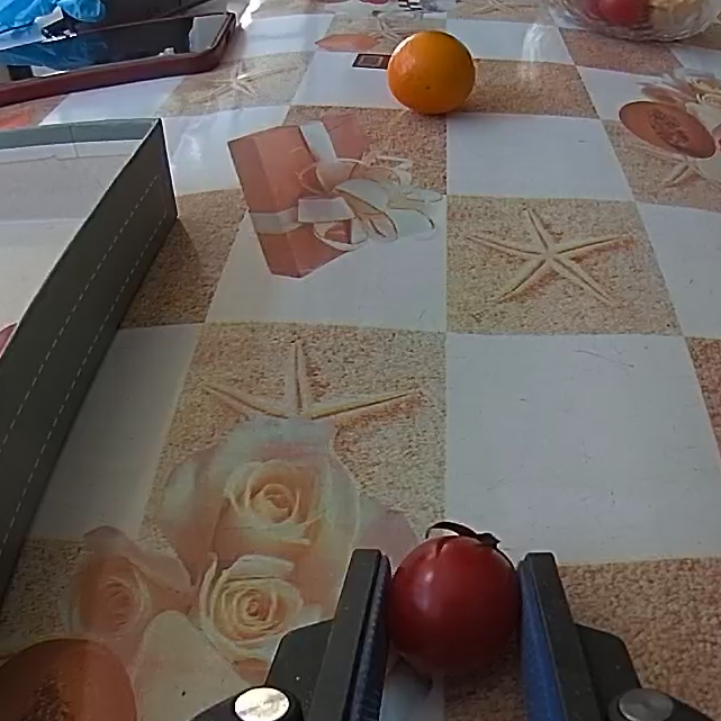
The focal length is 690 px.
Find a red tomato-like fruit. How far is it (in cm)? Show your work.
Position in the image: (454, 592)
Edges: (453, 524), (453, 674)
Span in pixels = 674 - 524 = 150 px
True span ~ 2.5 cm
Depth = focal length * true span / span in pixels = 690 * 2.5 / 150 = 11.5 cm
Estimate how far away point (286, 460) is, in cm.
14.5
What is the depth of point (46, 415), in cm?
13.4
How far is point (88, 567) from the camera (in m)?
0.12
